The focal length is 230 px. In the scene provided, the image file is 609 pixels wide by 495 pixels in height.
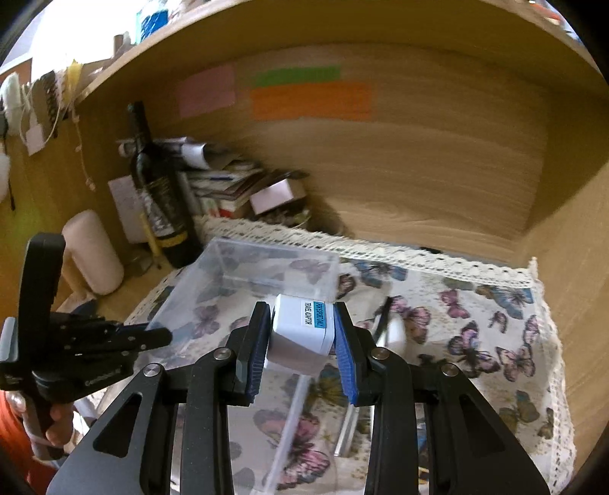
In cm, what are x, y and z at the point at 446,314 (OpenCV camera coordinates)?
(19.2, 7.9, 25.4)

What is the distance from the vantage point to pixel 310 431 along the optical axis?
0.555ft

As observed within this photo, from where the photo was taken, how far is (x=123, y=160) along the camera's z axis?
0.353 metres

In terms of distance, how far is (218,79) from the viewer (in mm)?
328

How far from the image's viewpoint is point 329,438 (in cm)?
16.1

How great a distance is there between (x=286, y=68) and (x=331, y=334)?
379mm

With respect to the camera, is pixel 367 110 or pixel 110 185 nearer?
pixel 367 110

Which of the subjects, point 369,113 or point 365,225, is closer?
point 369,113

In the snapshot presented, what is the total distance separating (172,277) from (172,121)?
344mm

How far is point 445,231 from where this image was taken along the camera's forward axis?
13.94 inches

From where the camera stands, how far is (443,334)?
0.233 m

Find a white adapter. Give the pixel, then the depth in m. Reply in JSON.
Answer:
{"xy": [301, 333], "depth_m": 0.103}

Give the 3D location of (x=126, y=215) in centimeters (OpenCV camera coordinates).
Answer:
(-34.5, -7.5, 37.9)

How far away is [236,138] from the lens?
396mm

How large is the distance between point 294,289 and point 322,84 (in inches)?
12.13

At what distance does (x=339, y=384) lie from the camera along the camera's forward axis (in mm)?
206

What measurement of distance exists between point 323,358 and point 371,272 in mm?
234

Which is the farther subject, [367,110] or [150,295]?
[150,295]
